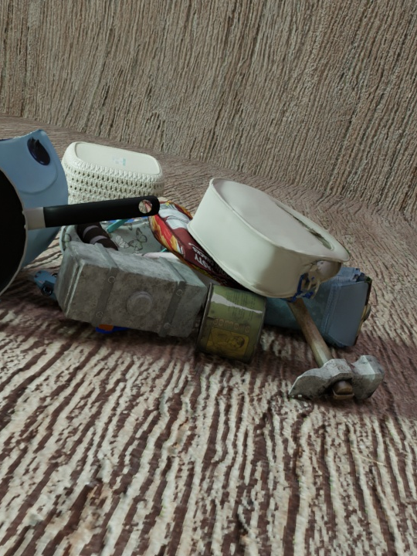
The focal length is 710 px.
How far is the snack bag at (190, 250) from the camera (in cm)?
97.8
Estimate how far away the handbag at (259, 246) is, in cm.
94.4
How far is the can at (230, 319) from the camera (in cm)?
90.0
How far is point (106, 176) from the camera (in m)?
1.422
